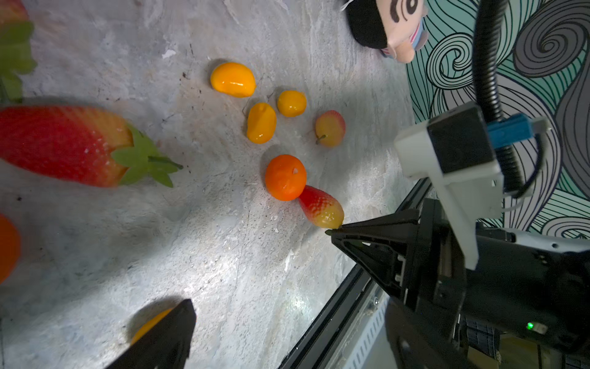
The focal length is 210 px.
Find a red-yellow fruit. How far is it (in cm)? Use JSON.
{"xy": [331, 128], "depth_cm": 24.4}
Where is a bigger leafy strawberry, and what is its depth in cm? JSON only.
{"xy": [64, 145], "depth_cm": 10.0}
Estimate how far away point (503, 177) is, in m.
0.127
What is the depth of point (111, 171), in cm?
11.1
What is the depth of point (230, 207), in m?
0.183
